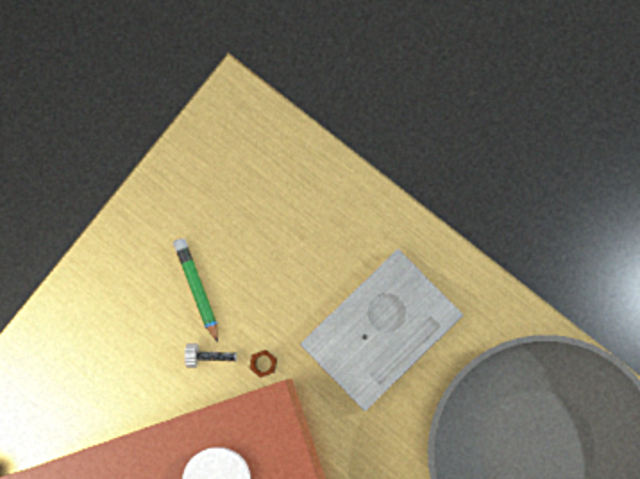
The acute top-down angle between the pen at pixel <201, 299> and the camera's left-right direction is 69°.
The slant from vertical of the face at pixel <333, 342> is 90°.
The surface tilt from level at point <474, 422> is 29°.
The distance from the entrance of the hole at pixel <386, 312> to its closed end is 0.5 cm.
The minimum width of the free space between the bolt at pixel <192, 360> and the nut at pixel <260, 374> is 1.1 cm.
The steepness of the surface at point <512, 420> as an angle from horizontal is 0°.
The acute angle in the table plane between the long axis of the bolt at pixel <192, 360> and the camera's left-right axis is 2°.
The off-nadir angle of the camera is 8°.
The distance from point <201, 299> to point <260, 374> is 7.4 cm.
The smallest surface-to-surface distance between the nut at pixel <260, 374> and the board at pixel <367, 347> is 2.1 cm.
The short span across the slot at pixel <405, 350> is 1.1 cm.
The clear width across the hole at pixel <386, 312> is 2.9 cm.
